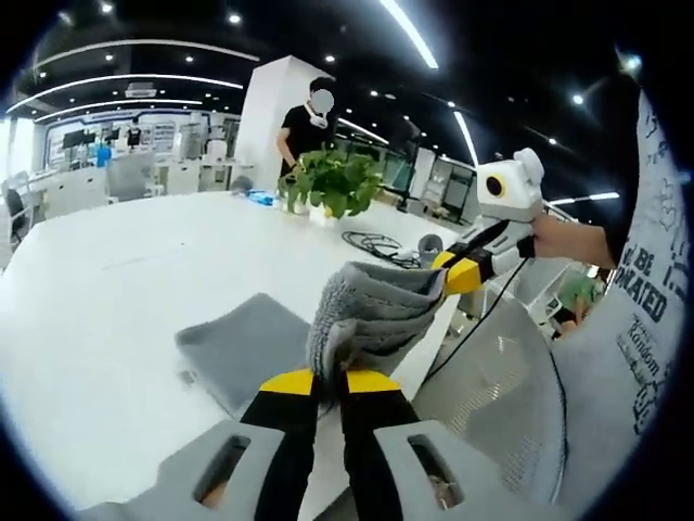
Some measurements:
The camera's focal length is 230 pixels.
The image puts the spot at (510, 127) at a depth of 265.7 cm.
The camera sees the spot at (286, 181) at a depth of 83.4 cm.
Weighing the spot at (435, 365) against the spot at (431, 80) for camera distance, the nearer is the spot at (435, 365).
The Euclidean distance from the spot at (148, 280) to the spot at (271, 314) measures 27.2 cm.
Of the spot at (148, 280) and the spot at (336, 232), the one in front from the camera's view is the spot at (148, 280).
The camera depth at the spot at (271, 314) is 34.2 cm.
